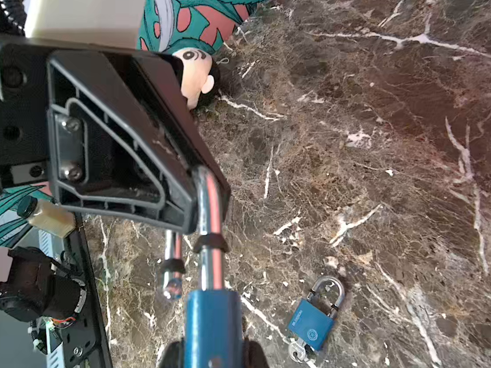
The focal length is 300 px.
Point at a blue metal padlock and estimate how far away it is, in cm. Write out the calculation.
Location: (312, 324)
Edge pixels: (293, 359), (334, 278)
Size in the image = sqrt((334 - 293)^2 + (359 - 278)^2) = 91 px
Real size ≈ 9.3 cm
Depth = focal length * real size / size in the image = 300 * 9.3 / 91 = 30.7 cm
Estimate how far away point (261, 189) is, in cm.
43.7
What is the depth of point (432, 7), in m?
0.421
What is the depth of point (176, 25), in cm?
65.0
